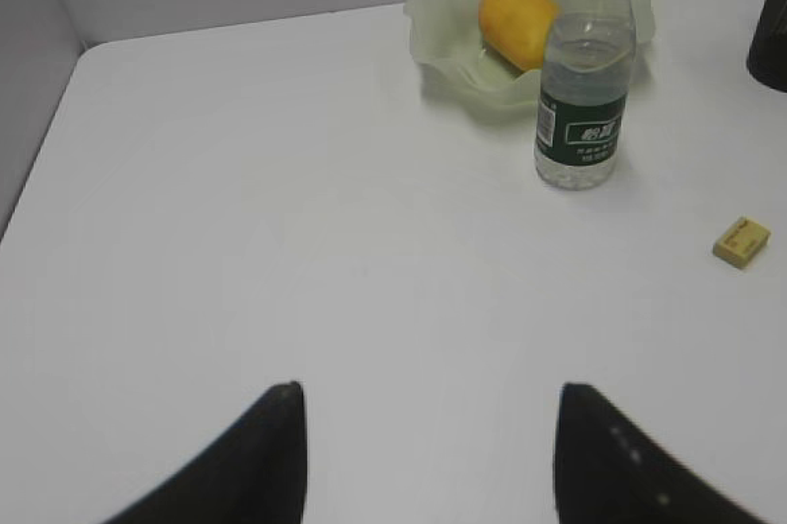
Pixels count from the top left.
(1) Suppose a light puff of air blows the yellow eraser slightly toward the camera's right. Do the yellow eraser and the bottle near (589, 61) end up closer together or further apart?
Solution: further apart
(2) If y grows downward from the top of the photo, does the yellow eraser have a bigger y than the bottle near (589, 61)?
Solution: yes
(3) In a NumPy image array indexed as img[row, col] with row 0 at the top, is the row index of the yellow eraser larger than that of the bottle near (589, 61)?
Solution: yes
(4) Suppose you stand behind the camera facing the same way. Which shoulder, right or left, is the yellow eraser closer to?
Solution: right
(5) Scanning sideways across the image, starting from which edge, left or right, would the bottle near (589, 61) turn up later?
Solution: left
